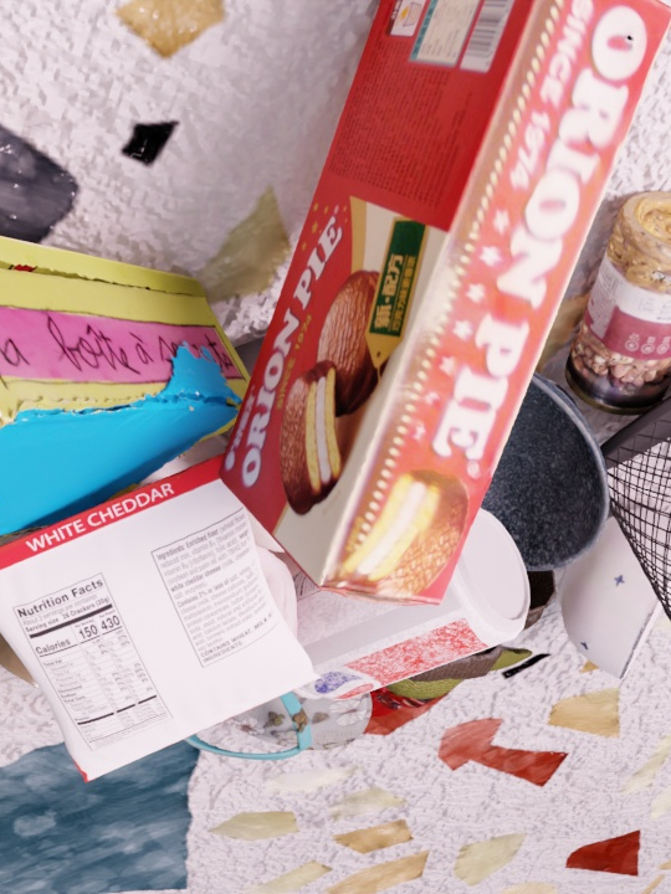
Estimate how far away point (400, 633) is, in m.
0.59
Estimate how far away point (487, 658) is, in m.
0.69
